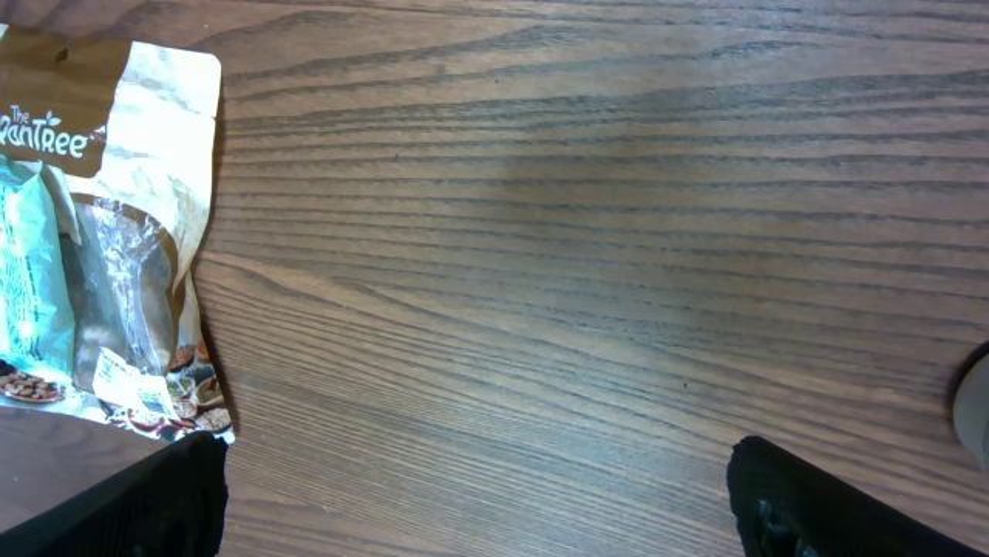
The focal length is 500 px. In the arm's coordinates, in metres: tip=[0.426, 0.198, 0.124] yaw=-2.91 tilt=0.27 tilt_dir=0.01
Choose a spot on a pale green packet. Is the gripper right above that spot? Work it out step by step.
Pale green packet: pixel (36, 308)
Going straight down, the gripper lands at: (571, 253)
Error right in the picture ≈ -0.270 m
Error up in the picture ≈ -0.043 m
Picture right, in the arm's axes = (cos(yaw), sin(yaw)) = (cos(-2.91), sin(-2.91)) = (-0.973, -0.230)
Picture up, in the arm's axes = (-sin(yaw), cos(yaw)) = (0.230, -0.973)
Move = error right · picture right + error up · picture up = -0.270 · (-0.973, -0.230) + (-0.043) · (0.230, -0.973) = (0.253, 0.104) m
Target = tip + move = (0.426, 0.198) + (0.253, 0.104) = (0.679, 0.302) m
Length of the move = √(0.253² + 0.104²) = 0.274 m
Lined up (within 0.02 m)? 0.274 ≥ 0.02, so no
